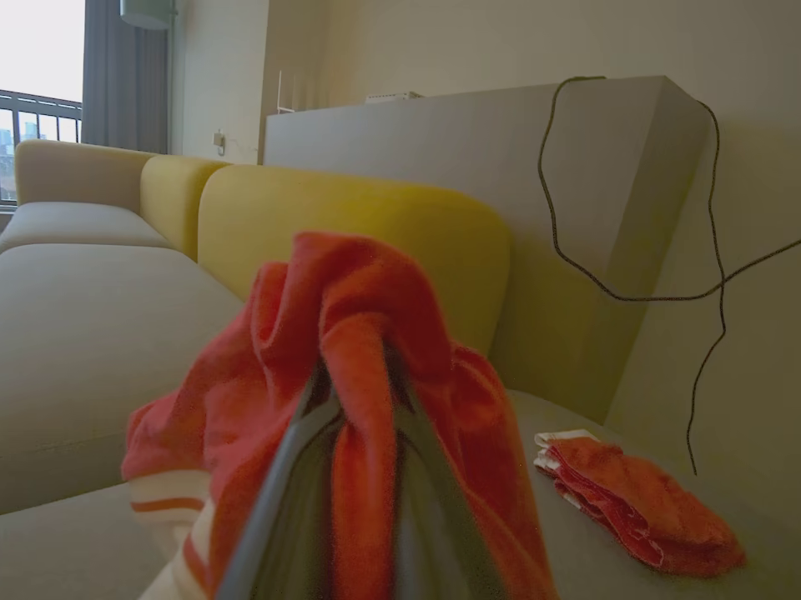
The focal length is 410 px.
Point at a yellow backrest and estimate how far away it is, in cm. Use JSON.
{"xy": [265, 202], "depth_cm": 104.3}
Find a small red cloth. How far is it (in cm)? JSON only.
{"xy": [673, 534], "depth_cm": 34.6}
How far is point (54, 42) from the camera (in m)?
2.86
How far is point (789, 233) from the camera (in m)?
0.65
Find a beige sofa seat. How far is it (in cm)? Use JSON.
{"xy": [53, 230], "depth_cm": 147.0}
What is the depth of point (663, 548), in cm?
34.4
